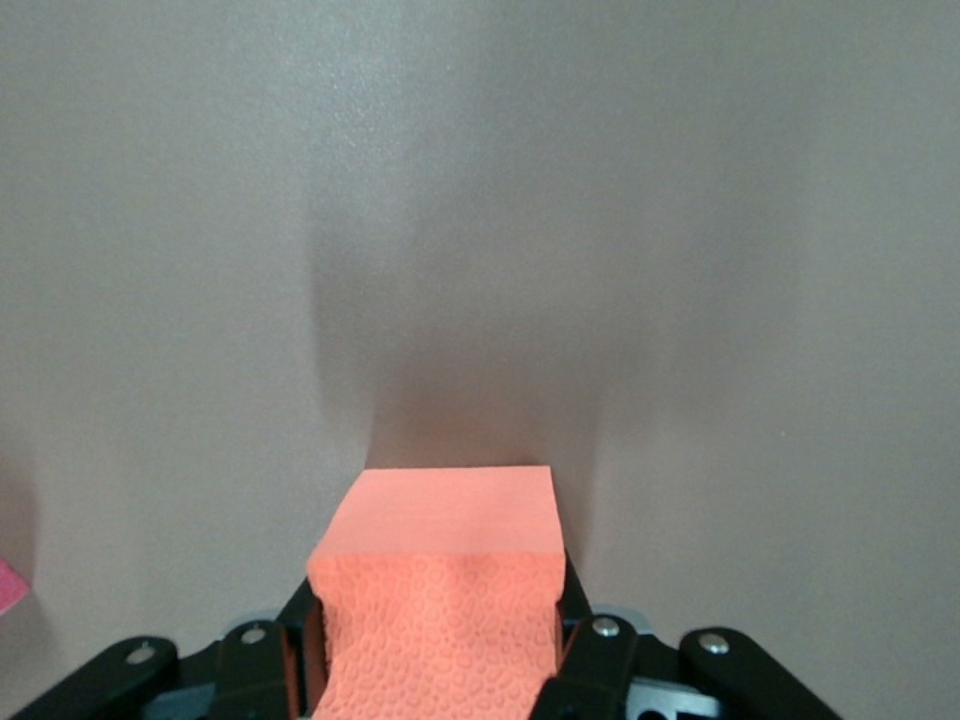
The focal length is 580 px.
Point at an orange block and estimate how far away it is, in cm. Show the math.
Pixel: (435, 569)
Opposite edges: (315, 593), (560, 593)
Apparent span = 560 - 315 = 245 px
Real span ≈ 5.3 cm
Distance from the camera = focal length × real span / apparent span = 580 × 5.3 / 245 = 12.5 cm
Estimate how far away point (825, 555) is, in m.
0.19
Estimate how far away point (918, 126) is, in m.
0.17
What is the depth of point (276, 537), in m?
0.19
